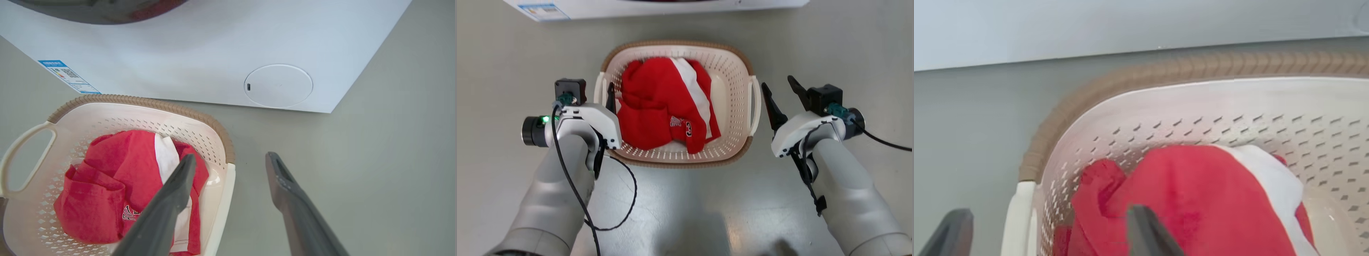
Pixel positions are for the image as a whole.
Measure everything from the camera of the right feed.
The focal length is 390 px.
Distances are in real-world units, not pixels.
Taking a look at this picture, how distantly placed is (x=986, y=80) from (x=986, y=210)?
0.325ft

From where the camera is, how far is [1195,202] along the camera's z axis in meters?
0.229

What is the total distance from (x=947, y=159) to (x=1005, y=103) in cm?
6.4

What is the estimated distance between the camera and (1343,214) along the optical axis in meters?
0.309

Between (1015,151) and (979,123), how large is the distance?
37 mm

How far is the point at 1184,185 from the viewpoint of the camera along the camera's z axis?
22.9cm

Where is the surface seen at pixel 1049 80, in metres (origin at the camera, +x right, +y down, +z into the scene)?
(-0.069, -0.037, 0.282)

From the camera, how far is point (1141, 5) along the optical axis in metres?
0.214

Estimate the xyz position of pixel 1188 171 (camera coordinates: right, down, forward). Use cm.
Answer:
(2.6, 2.6, 23.1)

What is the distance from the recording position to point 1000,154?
0.941ft

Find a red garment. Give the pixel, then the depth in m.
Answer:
(1200, 204), 0.228 m

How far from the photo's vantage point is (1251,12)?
236mm

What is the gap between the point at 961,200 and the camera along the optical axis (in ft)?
0.884

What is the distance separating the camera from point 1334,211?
314 mm
